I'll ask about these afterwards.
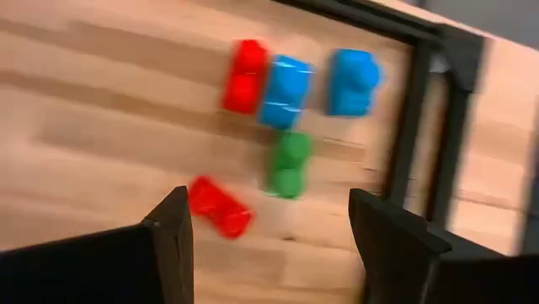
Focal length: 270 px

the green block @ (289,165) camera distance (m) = 0.243
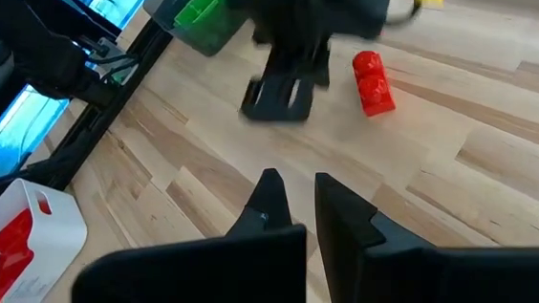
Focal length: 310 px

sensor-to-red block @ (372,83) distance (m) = 0.313
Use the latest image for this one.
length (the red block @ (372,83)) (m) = 0.067
